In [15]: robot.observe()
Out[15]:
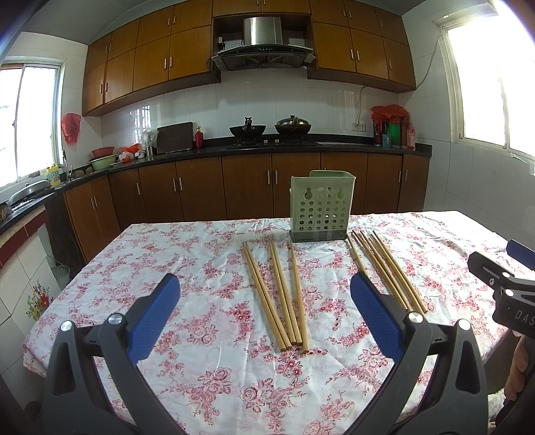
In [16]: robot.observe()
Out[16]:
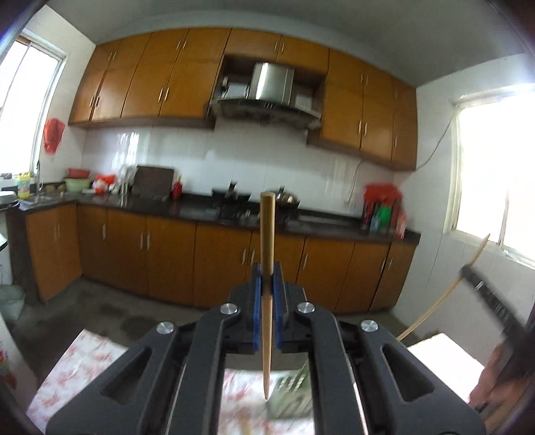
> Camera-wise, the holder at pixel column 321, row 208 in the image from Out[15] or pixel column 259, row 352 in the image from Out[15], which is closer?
Pixel column 259, row 352 in the image from Out[15].
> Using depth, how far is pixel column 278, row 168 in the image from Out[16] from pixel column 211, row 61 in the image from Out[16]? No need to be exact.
117 centimeters.
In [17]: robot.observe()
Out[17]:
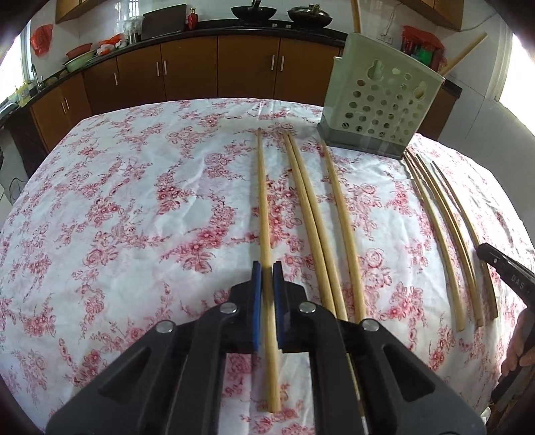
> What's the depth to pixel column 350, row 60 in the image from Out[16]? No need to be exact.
139 centimeters.
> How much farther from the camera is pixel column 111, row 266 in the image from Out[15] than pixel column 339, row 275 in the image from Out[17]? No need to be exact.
21 centimeters.
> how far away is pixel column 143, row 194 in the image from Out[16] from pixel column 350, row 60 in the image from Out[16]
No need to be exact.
233 centimeters.
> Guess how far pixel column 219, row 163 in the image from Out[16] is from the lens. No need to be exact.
181 centimeters.
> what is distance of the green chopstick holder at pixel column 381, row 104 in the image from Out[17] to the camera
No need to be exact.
18 centimeters.
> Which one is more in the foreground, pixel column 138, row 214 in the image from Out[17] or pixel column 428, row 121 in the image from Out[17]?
Pixel column 138, row 214 in the image from Out[17].
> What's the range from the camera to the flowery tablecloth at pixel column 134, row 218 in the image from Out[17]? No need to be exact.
14 centimeters.
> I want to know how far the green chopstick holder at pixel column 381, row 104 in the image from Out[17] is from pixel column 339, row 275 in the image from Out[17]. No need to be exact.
19 centimeters.
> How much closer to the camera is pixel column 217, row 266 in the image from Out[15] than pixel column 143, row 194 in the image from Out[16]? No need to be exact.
131 centimeters.
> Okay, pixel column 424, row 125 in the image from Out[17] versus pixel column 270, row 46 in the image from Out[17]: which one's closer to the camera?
Pixel column 270, row 46 in the image from Out[17].
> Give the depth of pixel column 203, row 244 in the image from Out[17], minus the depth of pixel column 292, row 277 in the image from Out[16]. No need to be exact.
-133 centimeters.
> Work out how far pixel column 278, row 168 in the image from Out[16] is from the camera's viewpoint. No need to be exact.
188 centimeters.
